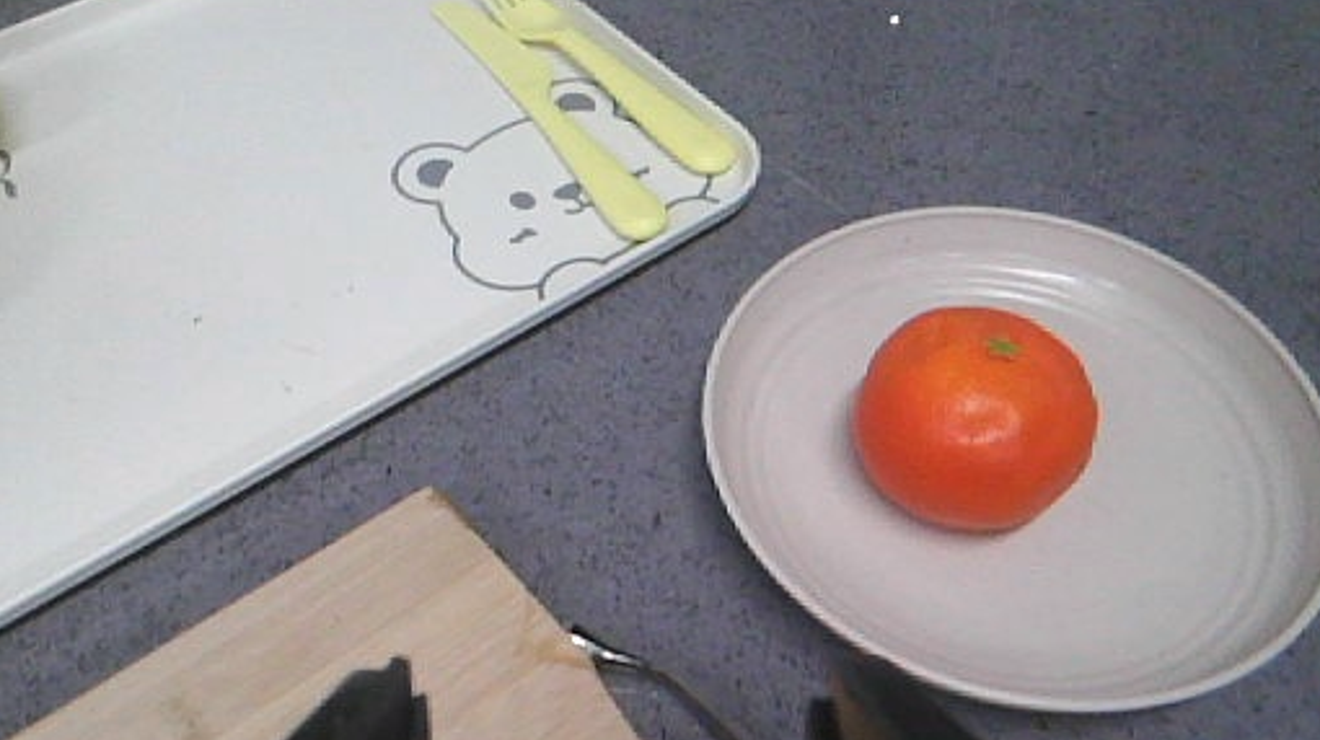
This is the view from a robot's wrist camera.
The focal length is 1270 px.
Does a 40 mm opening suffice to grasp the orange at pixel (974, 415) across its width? no
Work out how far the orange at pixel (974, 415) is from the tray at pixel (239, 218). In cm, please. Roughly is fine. 28
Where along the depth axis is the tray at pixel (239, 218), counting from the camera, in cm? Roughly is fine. 48
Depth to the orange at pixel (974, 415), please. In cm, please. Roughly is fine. 37
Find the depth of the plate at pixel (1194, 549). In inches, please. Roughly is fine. 16
